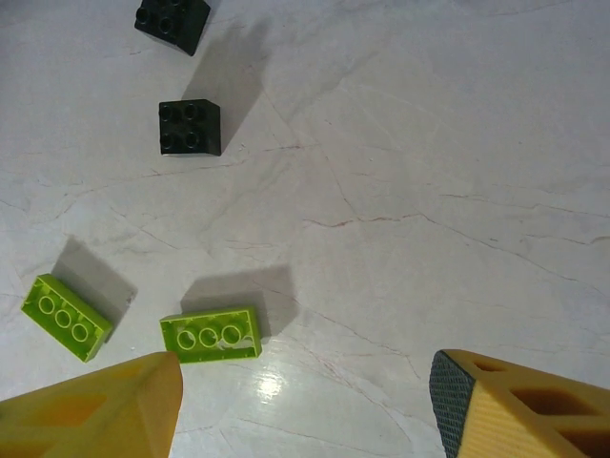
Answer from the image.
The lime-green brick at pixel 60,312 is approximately 3.4 cm in width.
